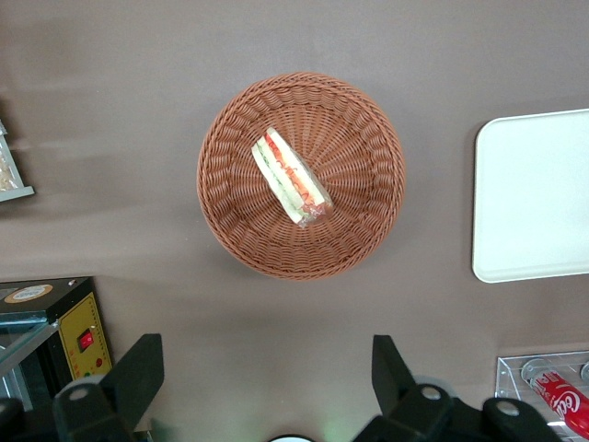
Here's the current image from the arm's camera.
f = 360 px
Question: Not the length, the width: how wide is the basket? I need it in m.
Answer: I'd estimate 0.289 metres.

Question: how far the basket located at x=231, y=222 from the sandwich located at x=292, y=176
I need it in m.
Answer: They're about 0.140 metres apart.

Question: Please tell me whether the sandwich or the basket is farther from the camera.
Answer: The basket sits farther back.

